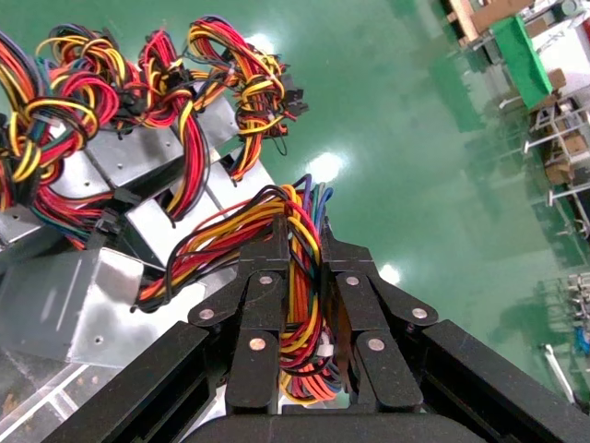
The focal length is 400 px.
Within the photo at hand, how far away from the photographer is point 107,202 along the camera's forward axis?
28.7cm

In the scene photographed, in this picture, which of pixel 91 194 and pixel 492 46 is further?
pixel 492 46

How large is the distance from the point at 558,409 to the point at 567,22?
4759mm

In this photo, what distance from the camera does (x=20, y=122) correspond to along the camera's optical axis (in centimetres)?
20.8

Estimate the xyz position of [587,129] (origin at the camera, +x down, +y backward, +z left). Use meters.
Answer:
(-0.886, -4.013, -2.824)

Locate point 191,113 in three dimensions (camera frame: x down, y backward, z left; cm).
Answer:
(-8.6, -31.8, 8.3)

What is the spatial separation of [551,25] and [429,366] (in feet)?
15.43

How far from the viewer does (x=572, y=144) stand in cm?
415.4

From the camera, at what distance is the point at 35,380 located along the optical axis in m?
0.33

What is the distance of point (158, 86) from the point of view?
12.53 inches

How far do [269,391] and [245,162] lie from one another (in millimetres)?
308

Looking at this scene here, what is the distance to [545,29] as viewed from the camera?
3.80 metres

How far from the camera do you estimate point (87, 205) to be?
276 mm

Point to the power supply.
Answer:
(65, 305)

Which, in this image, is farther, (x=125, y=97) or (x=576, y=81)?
(x=576, y=81)

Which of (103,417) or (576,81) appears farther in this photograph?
(576,81)

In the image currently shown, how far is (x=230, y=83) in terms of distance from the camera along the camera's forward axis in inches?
14.82

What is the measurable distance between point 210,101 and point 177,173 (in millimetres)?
75
